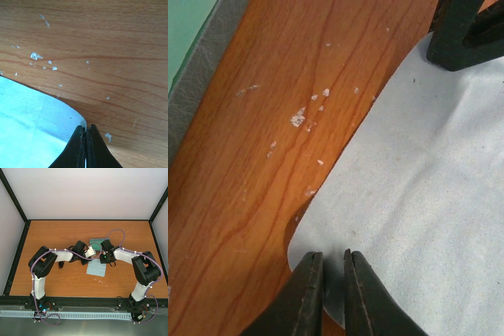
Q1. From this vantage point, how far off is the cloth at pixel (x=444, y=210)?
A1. 10.6 cm

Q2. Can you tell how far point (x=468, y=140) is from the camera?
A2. 11.3 cm

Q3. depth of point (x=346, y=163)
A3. 10.9 cm

